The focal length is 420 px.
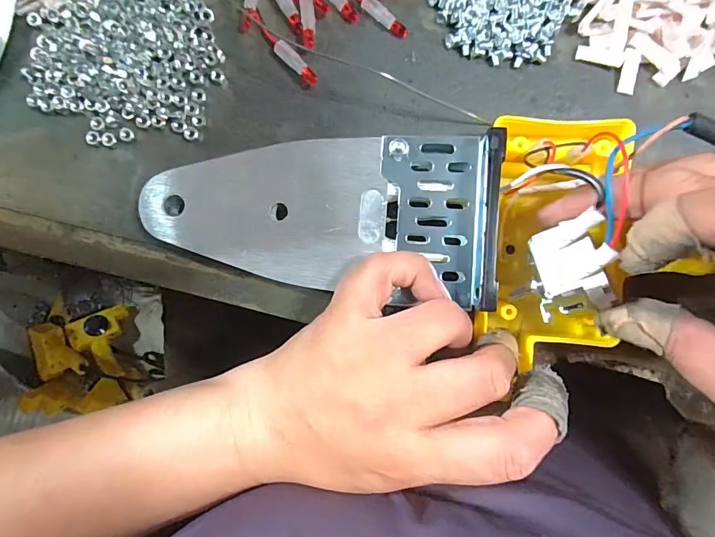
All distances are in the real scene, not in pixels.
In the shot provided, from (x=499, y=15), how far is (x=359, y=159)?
0.11 m

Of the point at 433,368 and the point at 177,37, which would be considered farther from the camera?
the point at 177,37

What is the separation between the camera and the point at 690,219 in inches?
4.84

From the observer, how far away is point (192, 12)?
0.21 meters

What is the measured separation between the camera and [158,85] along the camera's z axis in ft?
0.68

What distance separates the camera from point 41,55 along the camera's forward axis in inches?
8.12

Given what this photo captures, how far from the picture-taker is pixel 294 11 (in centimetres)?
20.9

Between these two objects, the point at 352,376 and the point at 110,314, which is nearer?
the point at 352,376

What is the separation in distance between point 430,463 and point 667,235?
108mm

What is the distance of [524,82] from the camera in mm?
213

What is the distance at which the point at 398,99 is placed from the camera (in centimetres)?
21.3

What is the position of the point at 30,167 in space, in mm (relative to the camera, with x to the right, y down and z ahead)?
(-169, -52, 211)

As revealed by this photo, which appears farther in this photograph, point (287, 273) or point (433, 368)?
point (287, 273)

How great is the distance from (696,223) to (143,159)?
0.751 ft

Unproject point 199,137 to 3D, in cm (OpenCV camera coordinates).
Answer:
(-8.1, -6.6, 21.0)

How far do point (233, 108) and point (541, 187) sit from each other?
157 millimetres

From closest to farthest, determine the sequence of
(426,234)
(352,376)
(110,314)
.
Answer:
(352,376) → (426,234) → (110,314)

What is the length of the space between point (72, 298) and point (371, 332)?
1081mm

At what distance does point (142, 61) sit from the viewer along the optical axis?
0.21 m

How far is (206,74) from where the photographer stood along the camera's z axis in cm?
21.0

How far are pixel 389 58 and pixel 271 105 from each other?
65mm

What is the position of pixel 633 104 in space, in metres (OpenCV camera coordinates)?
(0.139, -0.083, 0.213)

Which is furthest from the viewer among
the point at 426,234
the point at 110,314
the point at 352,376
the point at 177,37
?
the point at 110,314
